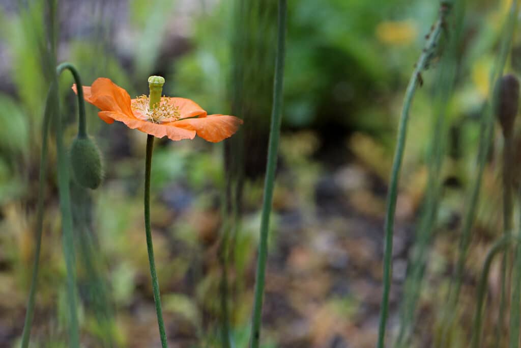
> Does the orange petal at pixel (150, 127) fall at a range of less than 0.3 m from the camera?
yes
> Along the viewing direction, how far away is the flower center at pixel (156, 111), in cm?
about 27.1 cm
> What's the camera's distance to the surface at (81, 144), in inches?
about 10.8 in
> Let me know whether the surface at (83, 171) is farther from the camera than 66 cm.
no
